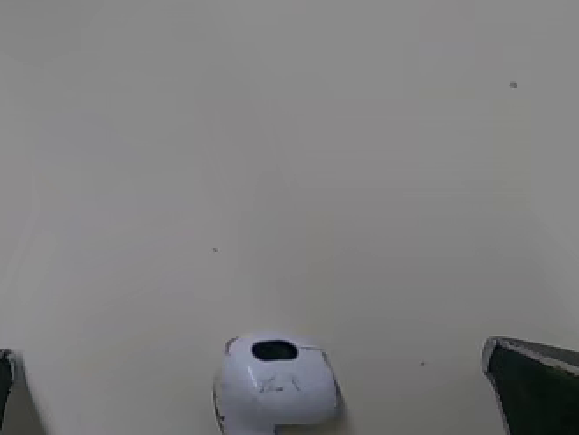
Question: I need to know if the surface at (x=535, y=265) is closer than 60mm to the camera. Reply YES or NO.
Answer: NO.

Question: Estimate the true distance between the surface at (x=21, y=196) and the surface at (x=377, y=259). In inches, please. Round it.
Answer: 2in.

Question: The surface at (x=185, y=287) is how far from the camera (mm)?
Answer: 104mm.

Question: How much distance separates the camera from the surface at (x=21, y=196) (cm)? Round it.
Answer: 11cm.

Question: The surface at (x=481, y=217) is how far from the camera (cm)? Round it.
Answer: 11cm.

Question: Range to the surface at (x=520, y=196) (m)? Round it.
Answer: 0.12m.

